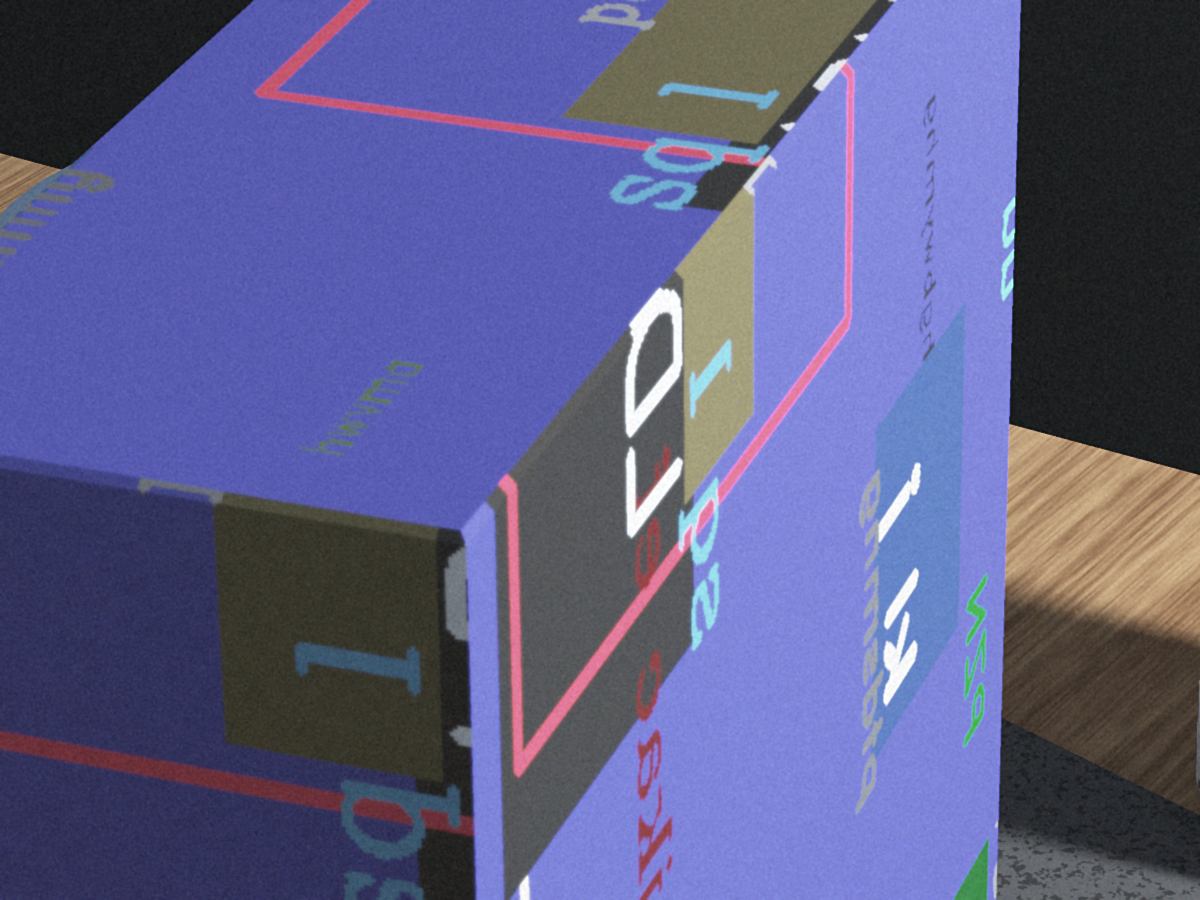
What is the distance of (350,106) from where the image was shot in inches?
18.95

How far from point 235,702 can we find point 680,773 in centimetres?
6.3

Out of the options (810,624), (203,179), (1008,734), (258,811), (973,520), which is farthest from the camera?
(1008,734)

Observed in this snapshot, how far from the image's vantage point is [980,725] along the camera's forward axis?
1.895ft

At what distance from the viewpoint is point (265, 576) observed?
1.358 ft

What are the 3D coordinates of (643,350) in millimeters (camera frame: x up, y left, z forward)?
(9, -4, 441)

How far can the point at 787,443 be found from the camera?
0.487 metres

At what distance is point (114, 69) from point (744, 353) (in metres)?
0.871

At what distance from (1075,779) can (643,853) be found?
30.9cm

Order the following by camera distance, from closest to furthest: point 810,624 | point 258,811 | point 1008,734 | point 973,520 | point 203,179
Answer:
point 258,811 → point 203,179 → point 810,624 → point 973,520 → point 1008,734

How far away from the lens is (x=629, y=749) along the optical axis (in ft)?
1.490

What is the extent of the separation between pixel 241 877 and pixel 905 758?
135 millimetres

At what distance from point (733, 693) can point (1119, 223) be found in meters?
0.702

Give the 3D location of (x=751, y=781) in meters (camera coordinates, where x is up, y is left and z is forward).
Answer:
(-0.032, -0.015, 0.493)

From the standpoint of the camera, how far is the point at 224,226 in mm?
458

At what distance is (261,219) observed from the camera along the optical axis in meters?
0.459

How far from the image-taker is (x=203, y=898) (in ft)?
1.414

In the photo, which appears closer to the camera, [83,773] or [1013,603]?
[83,773]

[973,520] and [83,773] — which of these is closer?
[83,773]

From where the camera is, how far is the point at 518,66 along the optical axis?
489 millimetres

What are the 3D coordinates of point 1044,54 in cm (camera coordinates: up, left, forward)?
(9.0, -10.1, 116.5)

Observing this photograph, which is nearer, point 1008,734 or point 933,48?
point 933,48

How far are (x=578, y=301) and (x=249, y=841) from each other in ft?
0.182
